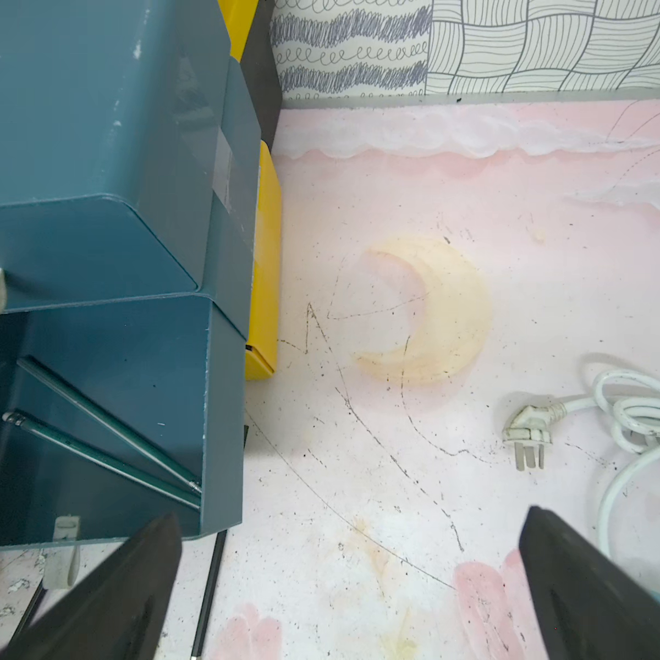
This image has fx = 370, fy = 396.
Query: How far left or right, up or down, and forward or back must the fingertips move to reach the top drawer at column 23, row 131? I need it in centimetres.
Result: Left: 14.1 centimeters; up: 8.5 centimeters; forward: 11.3 centimeters
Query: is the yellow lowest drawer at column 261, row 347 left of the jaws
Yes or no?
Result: Yes
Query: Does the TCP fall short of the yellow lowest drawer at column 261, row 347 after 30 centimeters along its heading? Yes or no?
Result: No
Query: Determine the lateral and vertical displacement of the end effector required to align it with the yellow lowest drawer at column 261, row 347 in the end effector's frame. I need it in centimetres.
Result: Left: 7.1 centimeters; down: 6.3 centimeters
